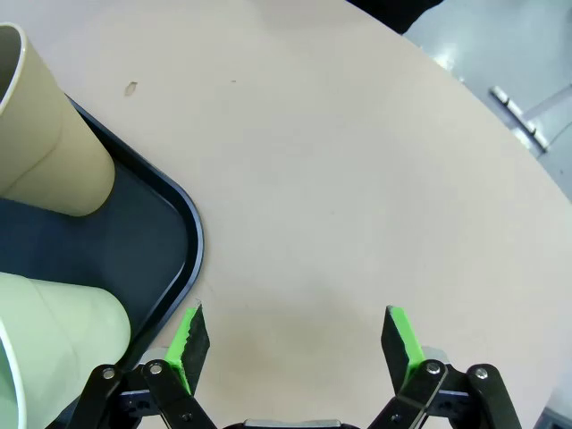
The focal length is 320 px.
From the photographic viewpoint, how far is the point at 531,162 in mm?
305

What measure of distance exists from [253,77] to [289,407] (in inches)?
11.25

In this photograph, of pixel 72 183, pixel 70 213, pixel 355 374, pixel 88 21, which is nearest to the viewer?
pixel 72 183

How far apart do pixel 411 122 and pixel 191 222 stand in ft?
0.72

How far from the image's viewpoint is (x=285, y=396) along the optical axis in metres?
0.23

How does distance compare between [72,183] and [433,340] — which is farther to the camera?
[433,340]

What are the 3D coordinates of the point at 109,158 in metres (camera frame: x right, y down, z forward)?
(-0.145, -0.053, 0.236)

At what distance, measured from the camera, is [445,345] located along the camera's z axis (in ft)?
0.84

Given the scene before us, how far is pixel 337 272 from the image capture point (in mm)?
255

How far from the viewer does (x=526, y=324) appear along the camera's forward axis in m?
0.27

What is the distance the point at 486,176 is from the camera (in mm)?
290

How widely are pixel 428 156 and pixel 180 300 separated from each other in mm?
252

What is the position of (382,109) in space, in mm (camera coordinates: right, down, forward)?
(90, -107, 286)

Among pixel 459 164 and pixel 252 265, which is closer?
pixel 252 265

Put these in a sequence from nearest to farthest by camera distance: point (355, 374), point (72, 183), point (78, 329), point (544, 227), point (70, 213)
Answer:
point (78, 329), point (72, 183), point (70, 213), point (355, 374), point (544, 227)

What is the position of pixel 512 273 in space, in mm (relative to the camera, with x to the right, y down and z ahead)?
(234, 52, 277)

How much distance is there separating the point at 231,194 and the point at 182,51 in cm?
15.3

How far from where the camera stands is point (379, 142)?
279mm

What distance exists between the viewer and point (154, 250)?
9.34 inches

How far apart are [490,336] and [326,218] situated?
0.20 meters

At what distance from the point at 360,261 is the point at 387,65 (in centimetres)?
20.2

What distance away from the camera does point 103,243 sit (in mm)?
233

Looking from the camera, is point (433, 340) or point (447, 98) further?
point (447, 98)
